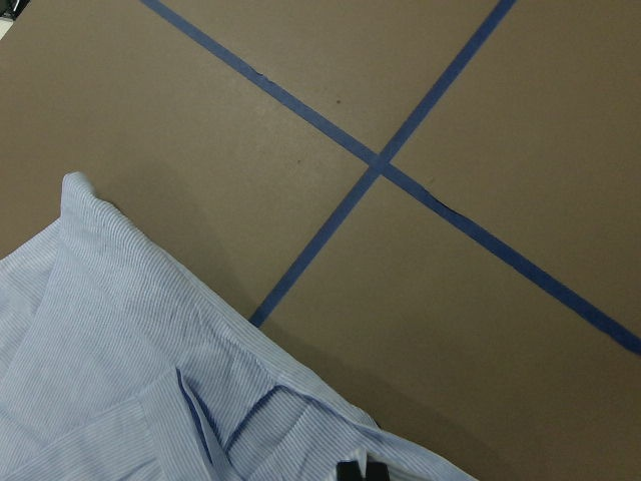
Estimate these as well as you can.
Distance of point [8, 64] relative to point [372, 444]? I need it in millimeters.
486
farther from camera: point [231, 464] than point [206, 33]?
Nope
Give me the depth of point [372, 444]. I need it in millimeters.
295
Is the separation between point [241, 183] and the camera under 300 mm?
Nope
